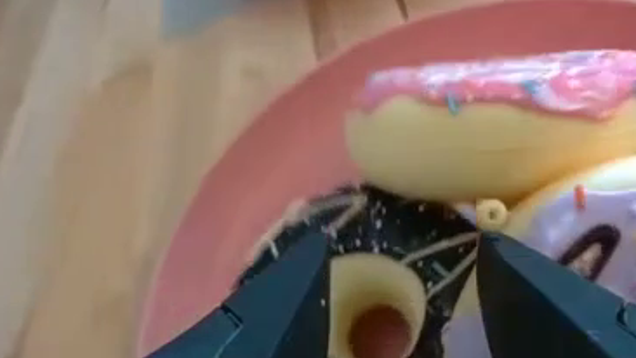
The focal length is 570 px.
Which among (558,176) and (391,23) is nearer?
(558,176)

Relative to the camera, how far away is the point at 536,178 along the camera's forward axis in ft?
0.398

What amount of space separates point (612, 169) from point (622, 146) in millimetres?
13

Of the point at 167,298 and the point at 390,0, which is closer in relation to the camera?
the point at 167,298

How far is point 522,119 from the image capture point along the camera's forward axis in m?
0.119

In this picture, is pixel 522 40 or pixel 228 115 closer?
pixel 522 40

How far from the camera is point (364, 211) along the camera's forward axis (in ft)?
0.509

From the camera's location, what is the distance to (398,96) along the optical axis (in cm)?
13.5

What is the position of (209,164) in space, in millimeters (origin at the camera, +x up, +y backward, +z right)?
(6, -244, -45)

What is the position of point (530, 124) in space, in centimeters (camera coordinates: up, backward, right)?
(1.2, -11.8, 4.6)

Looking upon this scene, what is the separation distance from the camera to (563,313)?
0.071 metres

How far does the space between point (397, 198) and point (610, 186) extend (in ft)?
0.195

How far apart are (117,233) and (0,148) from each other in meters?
0.124

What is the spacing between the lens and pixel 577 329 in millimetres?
68

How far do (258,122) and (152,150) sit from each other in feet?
0.240

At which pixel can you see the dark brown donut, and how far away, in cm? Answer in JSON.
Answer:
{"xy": [391, 233], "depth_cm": 14.8}

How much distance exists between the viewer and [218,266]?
0.191 m

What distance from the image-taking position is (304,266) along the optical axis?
88 millimetres
